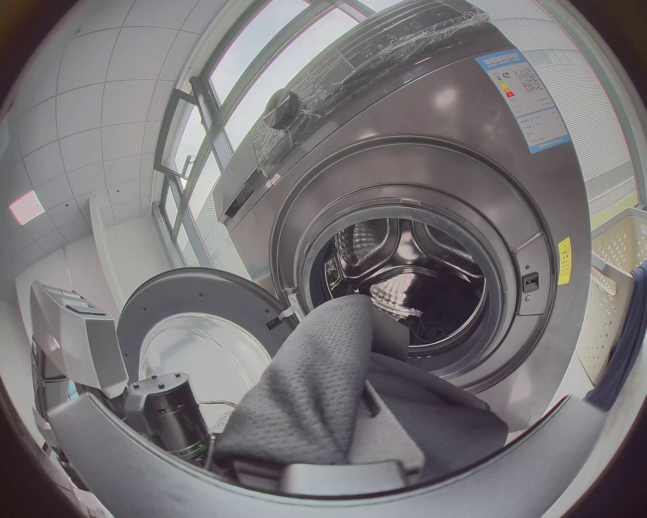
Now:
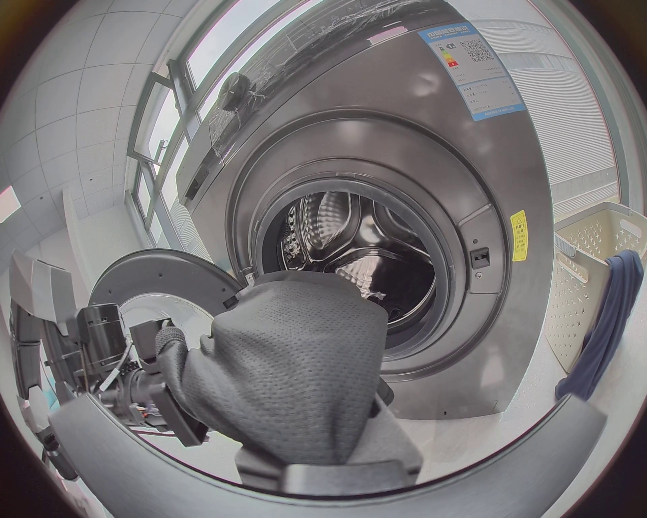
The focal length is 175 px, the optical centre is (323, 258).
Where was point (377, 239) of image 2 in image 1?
[414, 256]
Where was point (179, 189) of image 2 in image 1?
[217, 206]
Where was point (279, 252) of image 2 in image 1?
[322, 272]
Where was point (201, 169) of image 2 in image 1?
[244, 188]
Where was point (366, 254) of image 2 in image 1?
[402, 271]
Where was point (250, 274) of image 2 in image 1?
[293, 295]
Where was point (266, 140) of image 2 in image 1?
[321, 162]
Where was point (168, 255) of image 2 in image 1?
[209, 274]
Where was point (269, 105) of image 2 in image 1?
[324, 126]
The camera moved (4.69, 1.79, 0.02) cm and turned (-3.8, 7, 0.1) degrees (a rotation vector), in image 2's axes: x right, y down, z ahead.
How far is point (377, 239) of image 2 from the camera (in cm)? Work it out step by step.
Match in image 1: (414, 256)
Lens distortion: too large to triangulate
Estimated depth ≈ 47.7 cm
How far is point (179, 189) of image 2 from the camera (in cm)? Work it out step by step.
Match in image 1: (217, 206)
Lens distortion: too large to triangulate
Estimated depth ≈ 31.8 cm
